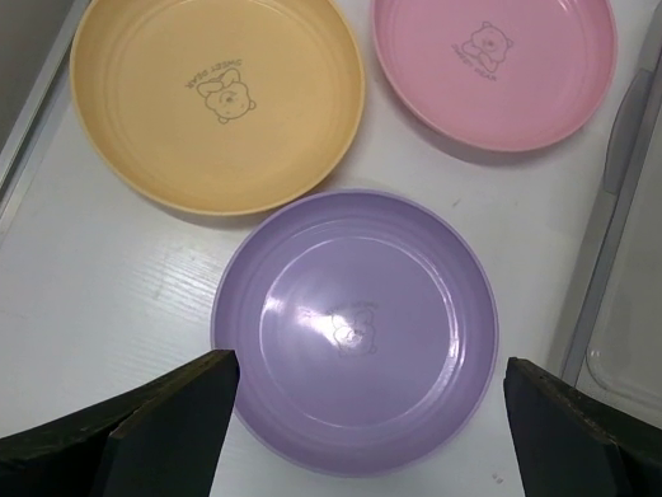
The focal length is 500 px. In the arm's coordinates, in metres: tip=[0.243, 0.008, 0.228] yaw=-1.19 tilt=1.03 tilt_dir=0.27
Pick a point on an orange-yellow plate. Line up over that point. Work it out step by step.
Orange-yellow plate: pixel (216, 102)
Where the gripper would land: (329, 373)
Offset right in the picture ≈ -0.087 m
Offset up in the picture ≈ 0.196 m
Picture right, in the arm's axes = (cos(yaw), sin(yaw)) = (cos(-1.19), sin(-1.19)) = (0.372, -0.928)
Picture up, in the arm's axes = (-sin(yaw), cos(yaw)) = (0.928, 0.372)
Move = offset right × picture right + offset up × picture up = -0.087 × (0.372, -0.928) + 0.196 × (0.928, 0.372) = (0.150, 0.154) m
Target = tip + move = (0.243, 0.008) + (0.150, 0.154) = (0.393, 0.162) m
Distance to move = √(0.150² + 0.154²) = 0.215 m
Lined up already (within 0.02 m)? 0.215 ≥ 0.02, so no
